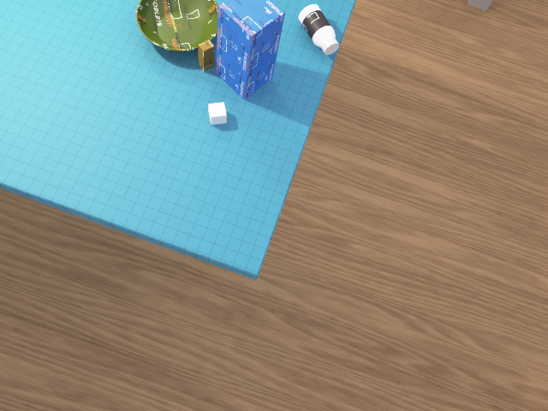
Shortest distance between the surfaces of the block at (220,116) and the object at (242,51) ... 4.1 centimetres
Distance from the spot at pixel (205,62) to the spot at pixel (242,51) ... 11.7 centimetres
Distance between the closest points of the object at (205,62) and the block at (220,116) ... 8.1 centimetres
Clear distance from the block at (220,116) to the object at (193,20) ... 10.5 centimetres
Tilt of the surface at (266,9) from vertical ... 90 deg
